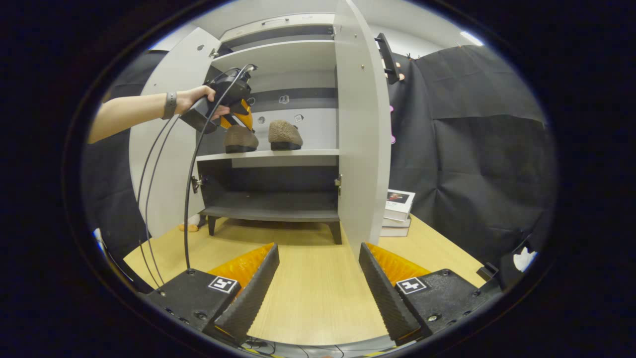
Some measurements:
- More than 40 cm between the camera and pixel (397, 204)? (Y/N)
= Y.
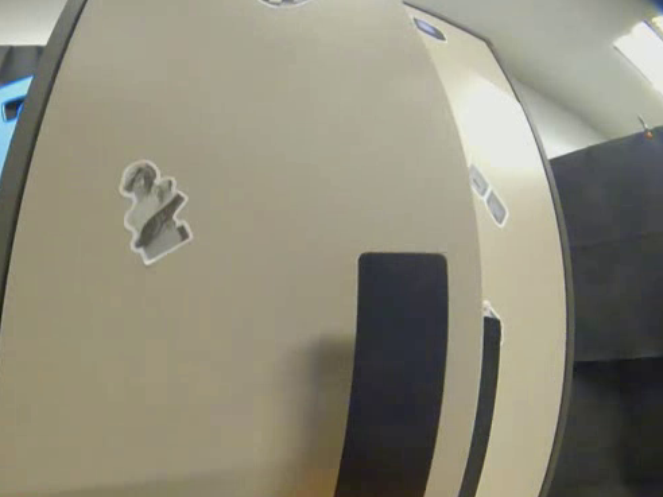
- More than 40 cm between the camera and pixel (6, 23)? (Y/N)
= Y.
